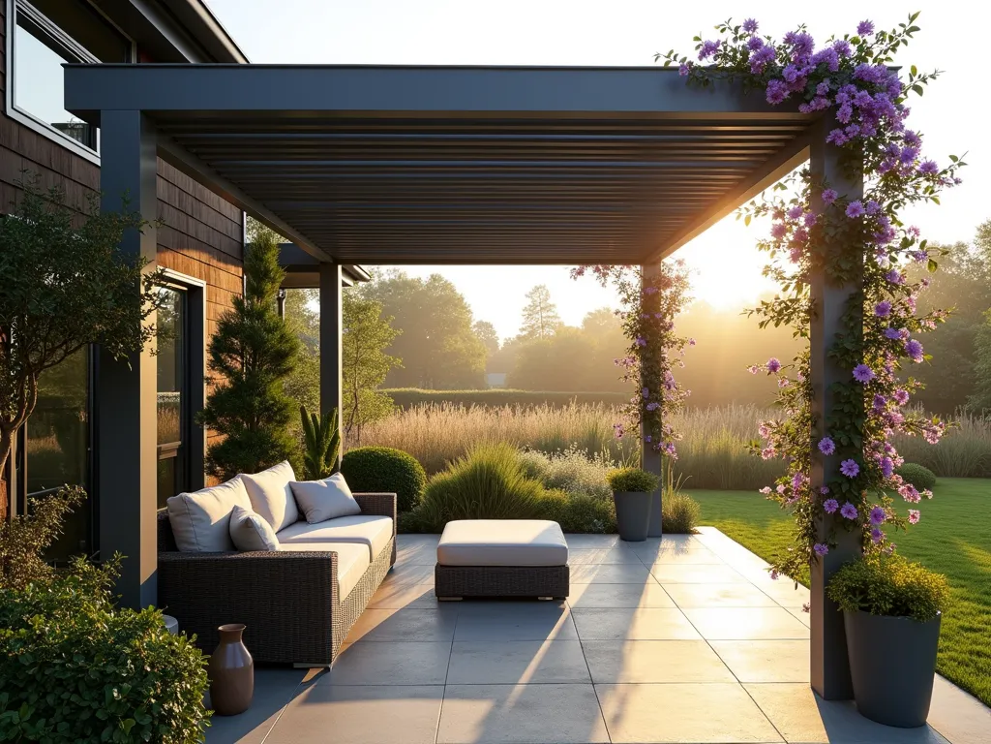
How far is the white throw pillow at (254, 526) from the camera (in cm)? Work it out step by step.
Opposite edges: (229, 535), (276, 535)
True size: about 25.2 cm
Apparent size = 276 - 229 = 47 px
Focal length: about 770 px
Depth = focal length * true size / apparent size = 770 * 25.2 / 47 = 412.9 cm
